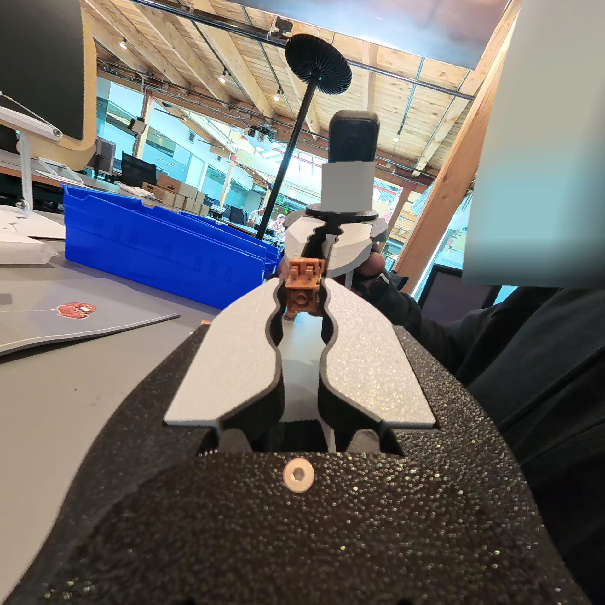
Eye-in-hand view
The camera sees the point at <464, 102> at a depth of 3.093 meters.
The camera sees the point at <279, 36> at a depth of 3.126 meters.
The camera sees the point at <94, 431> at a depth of 0.160 meters.
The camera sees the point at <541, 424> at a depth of 0.196 meters.
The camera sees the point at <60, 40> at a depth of 0.439 meters.
